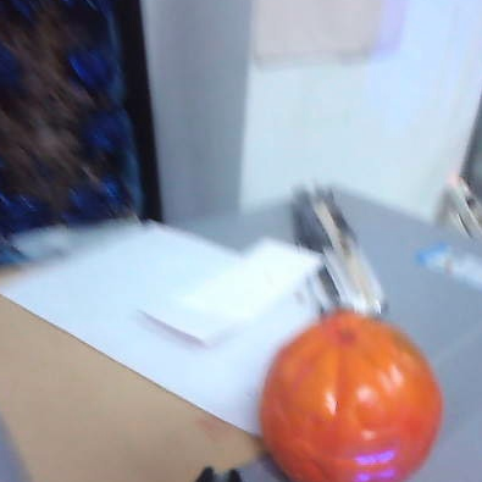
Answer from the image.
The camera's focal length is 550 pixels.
Am I, at my fingertips, closer than 20 cm to the orange at (352, 405)? Answer yes or no. Answer: Yes
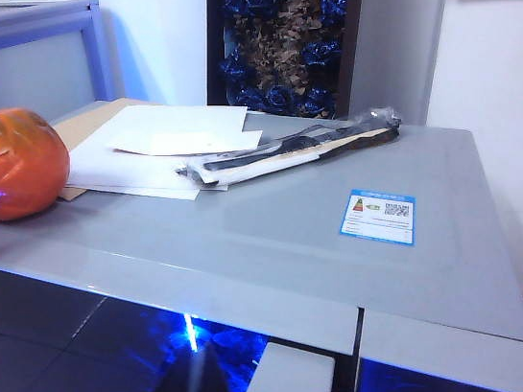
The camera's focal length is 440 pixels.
Am I, at my fingertips, closer than 14 cm to the orange? Answer yes or no. Answer: No
